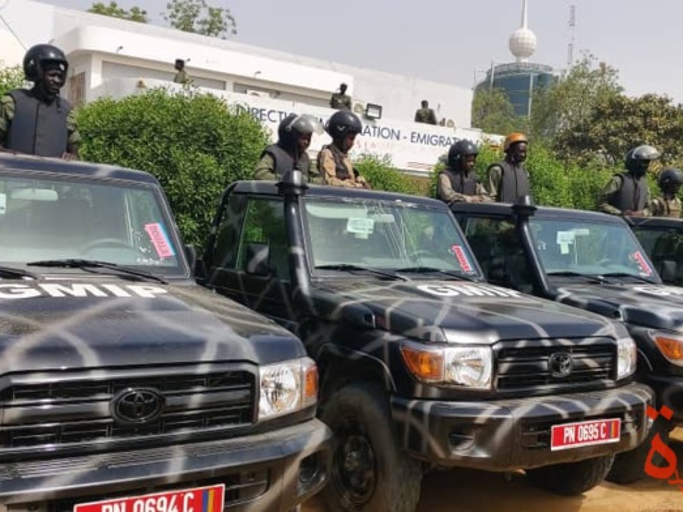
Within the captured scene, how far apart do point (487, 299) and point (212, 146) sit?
6.13 m

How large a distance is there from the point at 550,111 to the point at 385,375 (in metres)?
44.1

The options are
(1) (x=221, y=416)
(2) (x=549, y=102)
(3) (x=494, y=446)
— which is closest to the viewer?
(1) (x=221, y=416)

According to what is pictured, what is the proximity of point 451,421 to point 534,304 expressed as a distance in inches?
43.8

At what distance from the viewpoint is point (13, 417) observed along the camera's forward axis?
263 cm

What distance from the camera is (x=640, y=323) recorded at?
5.05 meters

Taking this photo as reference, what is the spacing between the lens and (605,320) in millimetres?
4336

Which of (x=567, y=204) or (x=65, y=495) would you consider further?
(x=567, y=204)

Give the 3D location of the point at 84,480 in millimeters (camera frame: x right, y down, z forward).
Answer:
(-804, 703, 2592)

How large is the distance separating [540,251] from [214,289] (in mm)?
2333

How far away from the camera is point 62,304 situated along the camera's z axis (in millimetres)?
3115

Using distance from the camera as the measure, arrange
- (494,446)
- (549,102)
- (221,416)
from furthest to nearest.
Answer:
(549,102)
(494,446)
(221,416)

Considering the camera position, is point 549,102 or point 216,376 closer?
point 216,376

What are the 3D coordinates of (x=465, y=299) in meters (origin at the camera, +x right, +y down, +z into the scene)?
(0.68, 0.24, 4.34)

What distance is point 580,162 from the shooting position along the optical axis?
30.3 m

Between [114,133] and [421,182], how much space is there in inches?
399

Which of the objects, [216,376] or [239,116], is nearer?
[216,376]

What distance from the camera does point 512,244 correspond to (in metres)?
5.85

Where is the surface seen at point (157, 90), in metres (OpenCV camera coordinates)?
(-2.31, -2.08, 10.32)

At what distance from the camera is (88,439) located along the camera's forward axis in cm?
274

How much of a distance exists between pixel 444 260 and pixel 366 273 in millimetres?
668

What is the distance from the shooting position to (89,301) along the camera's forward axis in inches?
127

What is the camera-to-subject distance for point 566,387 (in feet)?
13.2
